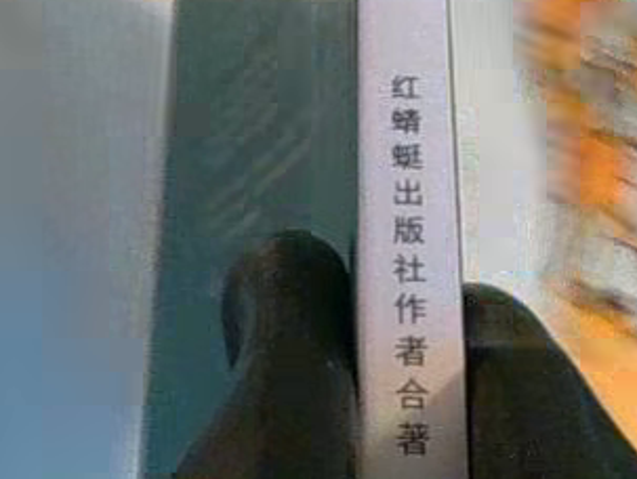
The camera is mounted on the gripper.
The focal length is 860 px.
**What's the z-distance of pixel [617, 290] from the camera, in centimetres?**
65.8 centimetres or so.

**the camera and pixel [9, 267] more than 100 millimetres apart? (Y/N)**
Y

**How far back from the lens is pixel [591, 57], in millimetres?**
Roughly 775 millimetres from the viewpoint.

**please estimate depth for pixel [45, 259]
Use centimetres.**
25.3 centimetres or so.

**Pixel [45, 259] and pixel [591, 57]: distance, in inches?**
Somewhere around 25.2 inches.

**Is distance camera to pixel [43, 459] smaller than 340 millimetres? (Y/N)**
Y

